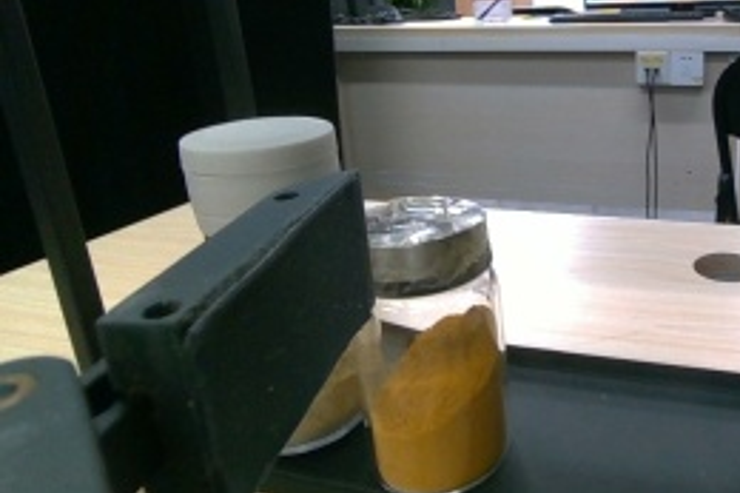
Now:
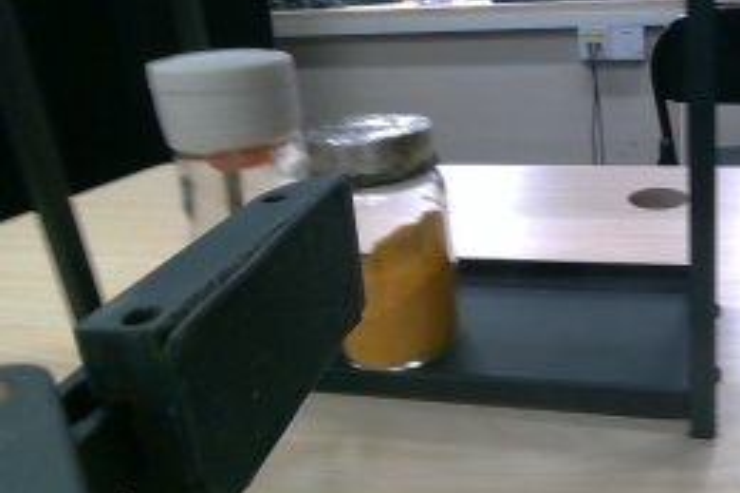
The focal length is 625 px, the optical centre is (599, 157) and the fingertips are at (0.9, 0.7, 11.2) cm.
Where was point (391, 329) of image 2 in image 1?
[430, 454]
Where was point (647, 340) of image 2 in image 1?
[725, 477]
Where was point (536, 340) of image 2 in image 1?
[588, 462]
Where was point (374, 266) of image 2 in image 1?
[414, 367]
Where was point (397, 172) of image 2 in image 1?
[444, 279]
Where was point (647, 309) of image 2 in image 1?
[725, 431]
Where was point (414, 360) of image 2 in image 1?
[453, 490]
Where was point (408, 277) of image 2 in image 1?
[452, 391]
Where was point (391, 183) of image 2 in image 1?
[437, 292]
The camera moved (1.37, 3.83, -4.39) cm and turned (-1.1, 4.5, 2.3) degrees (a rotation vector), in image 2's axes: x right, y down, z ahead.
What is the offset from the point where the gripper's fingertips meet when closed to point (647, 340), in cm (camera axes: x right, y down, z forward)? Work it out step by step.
Match in image 1: (725, 477)
Lens distortion: small
Corrected for the turn = (725, 477) rotated by (1.1, -4.5, -2.3) degrees = (686, 454)
Disparity in y = 454 − 340 = 114 px
Pixels from centre = 454 − 157 = 297 px
Depth = (focal length × move down − pixels from centre × move ahead) / disparity = (625 × 3.83 − 297 × (-4.39)) / 114 = (2393.75 − (-1303.83)) / 114 = 3697.58 / 114 = 32.4 cm
Right of the camera = (x − centre x) × depth / focal length = (647 − 599) × 32.4 / 625 = 2.5 cm
Down from the camera = (y − centre y) × depth / focal length = (340 − 157) × 32.4 / 625 = 9.5 cm
From the fingertips = (right, down, depth) − fingertips = (2.5, 9.5, 32.4) − (0.9, 0.7, 11.2) = (1.6, 8.8, 21.2) cm
Between the fingers? no
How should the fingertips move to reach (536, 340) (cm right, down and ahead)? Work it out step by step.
Match in image 1: (588, 462)
Lens distortion: small
Corrected for the turn = (588, 462) rotated by (1.1, -4.5, -2.3) degrees = (551, 450)
Disparity in y = 450 − 340 = 110 px
Pixels from centre = 450 − 157 = 293 px
Depth = (focal length × move down − pixels from centre × move ahead) / disparity = (625 × 3.83 − 293 × (-4.39)) / 110 = (2393.75 − (-1286.27)) / 110 = 3680.02 / 110 = 33.5 cm
Right of the camera = (x − centre x) × depth / focal length = (536 − 599) × 33.5 / 625 = -3.4 cm
Down from the camera = (y − centre y) × depth / focal length = (340 − 157) × 33.5 / 625 = 9.8 cm
From the fingertips = (right, down, depth) − fingertips = (-3.4, 9.8, 33.5) − (0.9, 0.7, 11.2) = (-4.3, 9.1, 22.3) cm
Between the fingers? no
